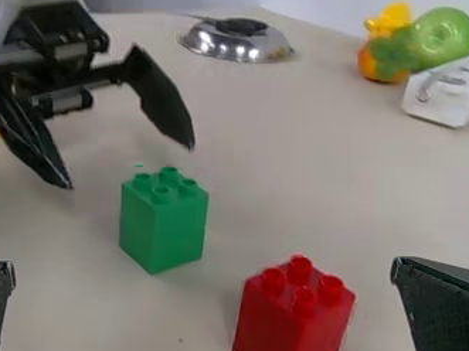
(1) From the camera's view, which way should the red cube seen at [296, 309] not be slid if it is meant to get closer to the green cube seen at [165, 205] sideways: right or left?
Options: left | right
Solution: right
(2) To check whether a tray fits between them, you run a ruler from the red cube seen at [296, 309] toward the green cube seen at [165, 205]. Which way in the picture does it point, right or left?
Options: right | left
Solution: left
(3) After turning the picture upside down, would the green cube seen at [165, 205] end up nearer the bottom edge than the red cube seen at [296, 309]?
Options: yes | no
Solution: yes
